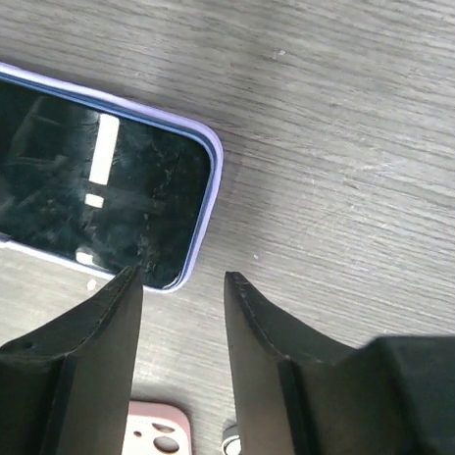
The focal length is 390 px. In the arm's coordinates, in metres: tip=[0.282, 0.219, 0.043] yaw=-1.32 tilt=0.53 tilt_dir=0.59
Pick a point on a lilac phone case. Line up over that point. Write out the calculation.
Lilac phone case: at (112, 103)
Where the gripper would land: (188, 264)
Offset right in the picture ≈ -0.030 m
Offset up in the picture ≈ 0.063 m
Picture right, in the arm's axes = (cos(yaw), sin(yaw)) = (cos(-1.32), sin(-1.32)) = (0.248, -0.969)
Picture up, in the arm's axes = (-sin(yaw), cos(yaw)) = (0.969, 0.248)
Move = offset right × picture right + offset up × picture up = -0.030 × (0.248, -0.969) + 0.063 × (0.969, 0.248) = (0.054, 0.045) m
Goal = tip + move = (0.282, 0.219) + (0.054, 0.045) = (0.336, 0.264) m
Distance to move = √(0.054² + 0.045²) = 0.070 m
Lined up before the move (within 0.02 m)? 0.070 ≥ 0.02, so no
